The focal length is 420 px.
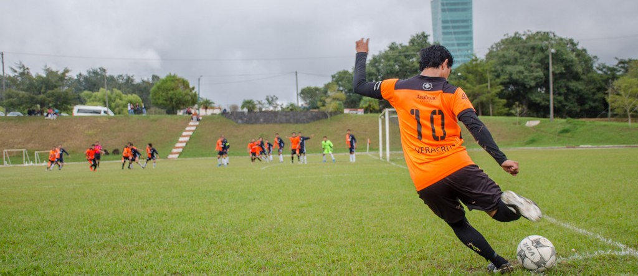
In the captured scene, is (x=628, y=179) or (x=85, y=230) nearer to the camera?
(x=85, y=230)

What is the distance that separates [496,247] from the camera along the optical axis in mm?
4949

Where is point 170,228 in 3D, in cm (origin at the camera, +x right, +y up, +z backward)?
(-228, -139, -643)

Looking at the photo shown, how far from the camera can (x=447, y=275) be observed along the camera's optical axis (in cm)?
400

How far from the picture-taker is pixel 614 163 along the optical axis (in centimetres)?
1636

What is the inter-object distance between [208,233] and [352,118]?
47.0 metres

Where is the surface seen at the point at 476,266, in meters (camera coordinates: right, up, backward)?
(1.61, -1.31, -4.30)

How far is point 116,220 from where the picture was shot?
7137 mm

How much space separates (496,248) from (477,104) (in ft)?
189

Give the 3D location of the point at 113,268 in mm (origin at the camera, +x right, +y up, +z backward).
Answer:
(-2167, -1375, -4430)

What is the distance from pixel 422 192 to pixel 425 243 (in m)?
1.70

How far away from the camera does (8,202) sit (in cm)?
987

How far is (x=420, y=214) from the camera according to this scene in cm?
714

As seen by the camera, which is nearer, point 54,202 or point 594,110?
point 54,202

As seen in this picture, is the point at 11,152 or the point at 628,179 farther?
the point at 11,152

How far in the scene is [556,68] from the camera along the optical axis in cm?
5950

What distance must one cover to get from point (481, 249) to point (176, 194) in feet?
28.1

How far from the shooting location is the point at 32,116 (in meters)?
47.7

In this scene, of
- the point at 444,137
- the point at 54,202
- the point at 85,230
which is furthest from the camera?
the point at 54,202

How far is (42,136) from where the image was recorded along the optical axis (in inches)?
1697

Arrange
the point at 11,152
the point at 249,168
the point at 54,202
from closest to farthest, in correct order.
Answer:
the point at 54,202
the point at 249,168
the point at 11,152

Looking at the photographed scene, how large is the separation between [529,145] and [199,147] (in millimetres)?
32848

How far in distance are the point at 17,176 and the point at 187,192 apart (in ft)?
44.5
